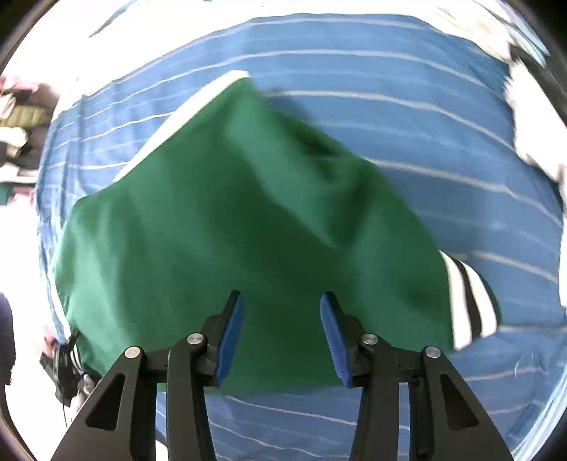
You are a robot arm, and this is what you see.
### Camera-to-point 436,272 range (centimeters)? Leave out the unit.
14.8

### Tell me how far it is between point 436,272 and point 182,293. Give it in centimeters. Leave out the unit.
21.3

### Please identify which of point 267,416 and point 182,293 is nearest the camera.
point 182,293

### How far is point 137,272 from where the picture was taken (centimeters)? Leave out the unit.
16.4

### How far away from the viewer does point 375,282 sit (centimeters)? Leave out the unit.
15.8

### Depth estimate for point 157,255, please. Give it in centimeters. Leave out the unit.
17.0

